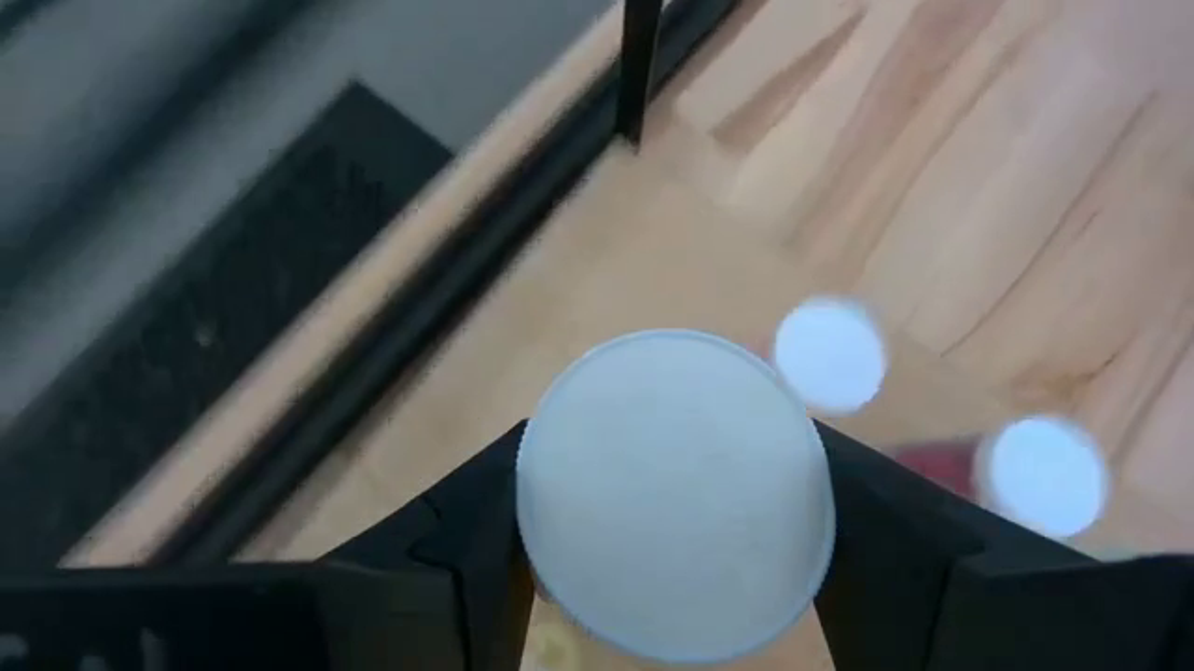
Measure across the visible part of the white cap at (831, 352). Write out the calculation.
Physical span ≈ 2.6 cm
Edges: (797, 309), (869, 400)
Span in pixels = √((869 - 797)² + (400 - 309)²) = 116 px
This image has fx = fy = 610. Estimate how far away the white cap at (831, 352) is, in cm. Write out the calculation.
Distance from the camera = focal length × physical span / span in pixels = 610 × 2.6 / 116 = 13.7 cm
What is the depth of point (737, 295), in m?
0.21
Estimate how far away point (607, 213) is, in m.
0.21
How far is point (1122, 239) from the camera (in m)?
0.26
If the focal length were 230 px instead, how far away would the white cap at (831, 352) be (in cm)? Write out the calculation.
Distance from the camera = focal length × physical span / span in pixels = 230 × 2.6 / 116 = 5.2 cm
